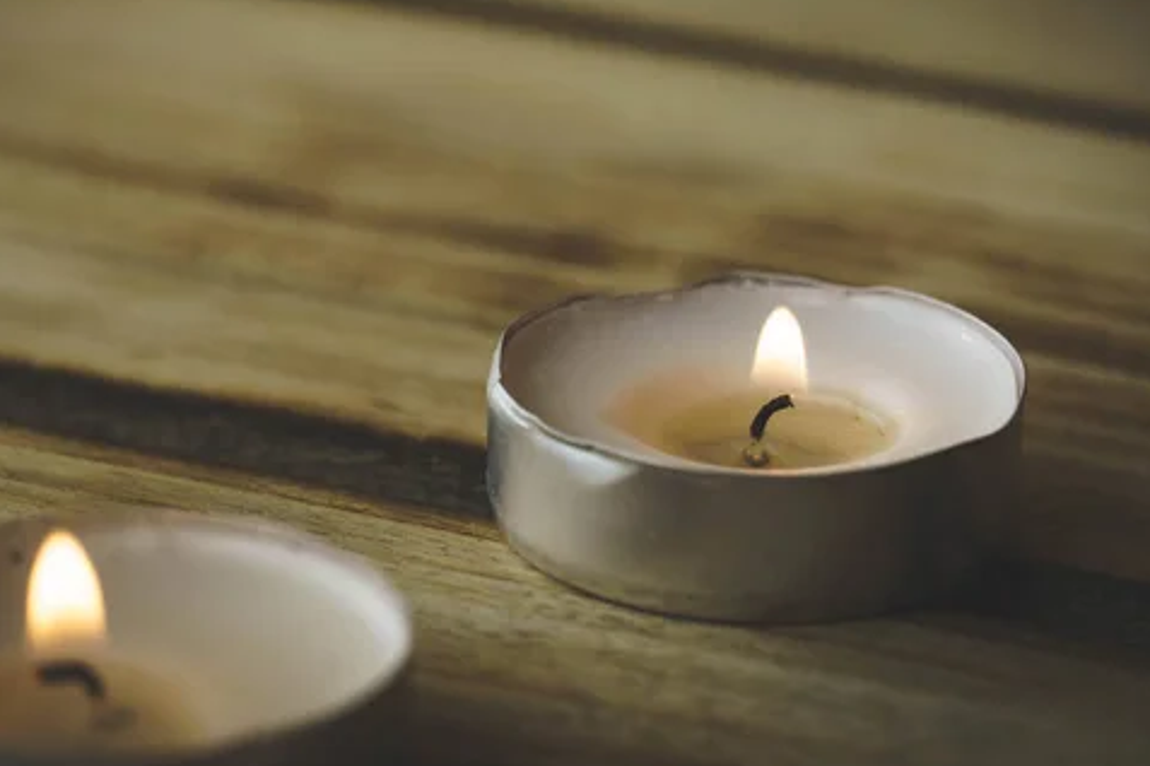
Actual length of the lit tea light candle at (753, 444), please. Give it in inches. Tell me briefly.
=> Maybe 1.5 inches.
Estimate the camera's range to the lit tea light candle at (753, 444). Give it in inches. Tell me briefly.
=> About 10.2 inches from the camera.
